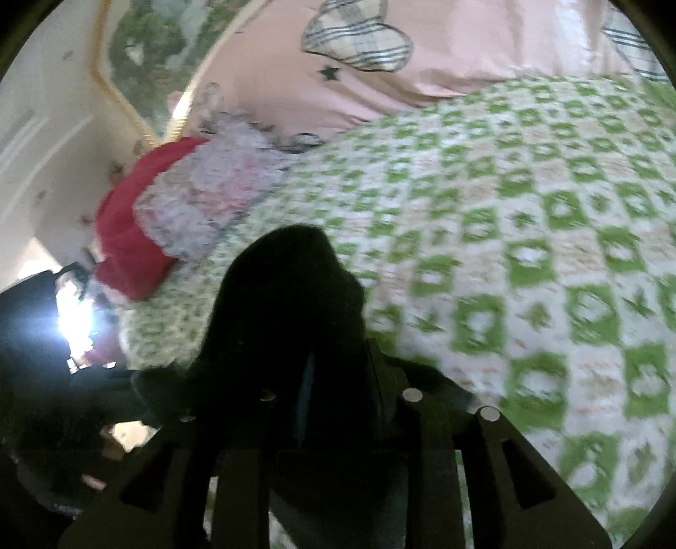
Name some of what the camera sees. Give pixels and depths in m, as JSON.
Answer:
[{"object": "floral pillow", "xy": [203, 202], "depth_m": 0.567}]

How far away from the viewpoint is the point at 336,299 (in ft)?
0.333

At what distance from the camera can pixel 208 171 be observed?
0.565 meters

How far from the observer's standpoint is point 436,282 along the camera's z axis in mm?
194

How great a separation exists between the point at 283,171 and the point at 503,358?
1.889ft

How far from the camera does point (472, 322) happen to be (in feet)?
0.495

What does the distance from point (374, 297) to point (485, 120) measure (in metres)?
0.299

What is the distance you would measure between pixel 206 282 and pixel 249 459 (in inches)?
20.87

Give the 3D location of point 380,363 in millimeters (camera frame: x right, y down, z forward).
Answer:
(18, 33, 96)

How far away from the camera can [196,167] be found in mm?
569

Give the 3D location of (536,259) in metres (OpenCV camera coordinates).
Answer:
(0.142, -0.013, 0.142)

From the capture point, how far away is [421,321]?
0.592 feet

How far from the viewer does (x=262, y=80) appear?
0.438 meters

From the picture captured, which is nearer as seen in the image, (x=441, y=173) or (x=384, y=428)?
(x=384, y=428)

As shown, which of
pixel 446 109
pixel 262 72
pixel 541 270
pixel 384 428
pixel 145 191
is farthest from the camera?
pixel 145 191

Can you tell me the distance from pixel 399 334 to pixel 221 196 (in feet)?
1.815

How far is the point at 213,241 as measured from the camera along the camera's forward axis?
0.600 meters

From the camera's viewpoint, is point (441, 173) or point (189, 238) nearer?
point (441, 173)
